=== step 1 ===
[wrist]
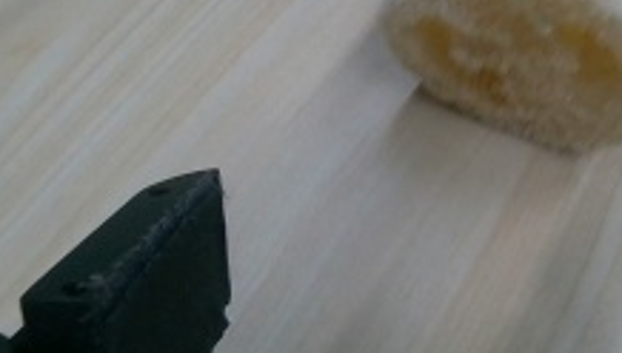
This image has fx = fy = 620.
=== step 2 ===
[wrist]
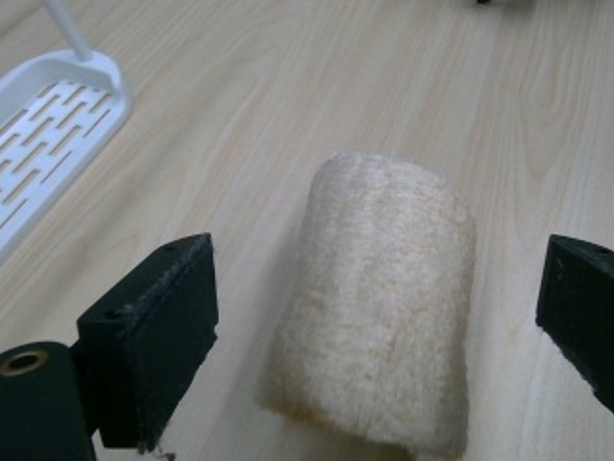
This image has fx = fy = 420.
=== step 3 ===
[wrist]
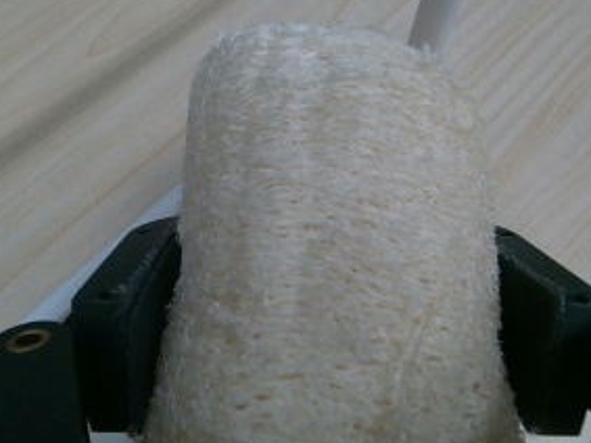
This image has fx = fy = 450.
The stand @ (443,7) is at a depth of 0.084 m.
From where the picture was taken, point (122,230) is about 0.132 m away.
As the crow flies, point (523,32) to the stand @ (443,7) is 0.103 m.
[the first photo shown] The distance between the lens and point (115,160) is 0.162 m.
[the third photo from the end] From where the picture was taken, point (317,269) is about 0.142 m away.
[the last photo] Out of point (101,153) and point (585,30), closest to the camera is point (101,153).
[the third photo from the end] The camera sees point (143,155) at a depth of 0.162 m.
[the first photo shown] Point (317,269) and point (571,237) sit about 0.060 m from each other.
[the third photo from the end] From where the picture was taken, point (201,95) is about 0.169 m away.
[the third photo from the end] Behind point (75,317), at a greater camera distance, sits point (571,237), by 0.073 m.
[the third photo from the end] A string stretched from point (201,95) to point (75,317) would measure 0.109 m.
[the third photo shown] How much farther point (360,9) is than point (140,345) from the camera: 0.103 m.
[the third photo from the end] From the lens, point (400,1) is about 0.131 m away.
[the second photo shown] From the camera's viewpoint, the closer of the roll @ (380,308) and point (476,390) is the roll @ (380,308).
